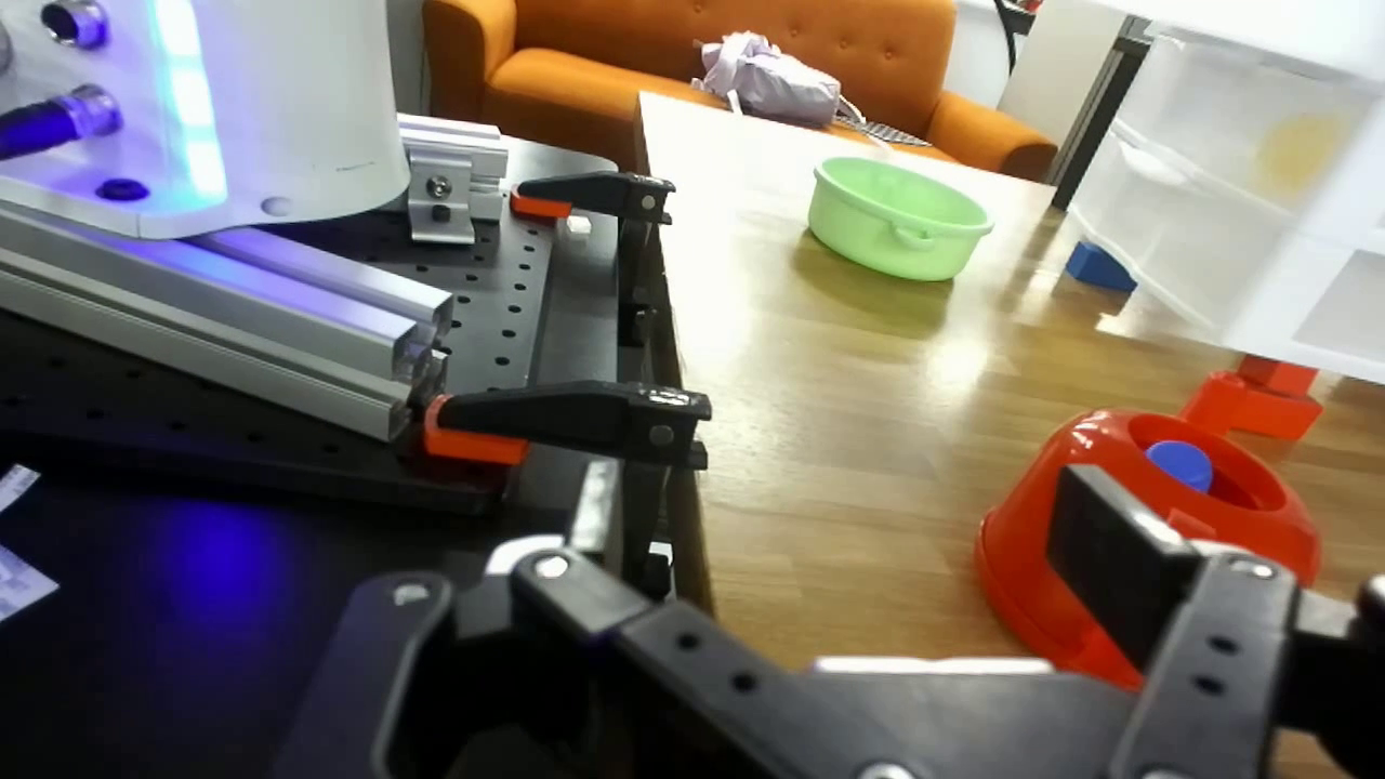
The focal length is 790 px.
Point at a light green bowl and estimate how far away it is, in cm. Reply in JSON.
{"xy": [892, 218], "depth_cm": 60.1}
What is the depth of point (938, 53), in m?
3.116
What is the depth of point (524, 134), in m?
2.313
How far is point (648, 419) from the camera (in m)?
0.295
